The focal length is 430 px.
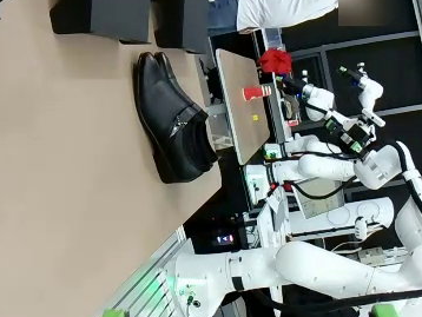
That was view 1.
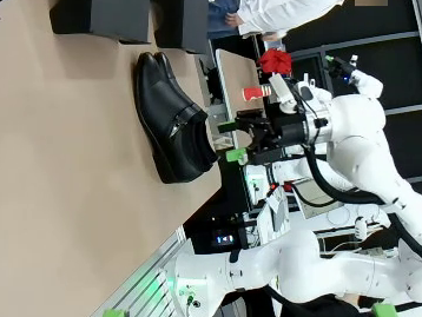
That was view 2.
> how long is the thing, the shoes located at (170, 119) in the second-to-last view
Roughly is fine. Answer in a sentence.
I'd say 27 cm.
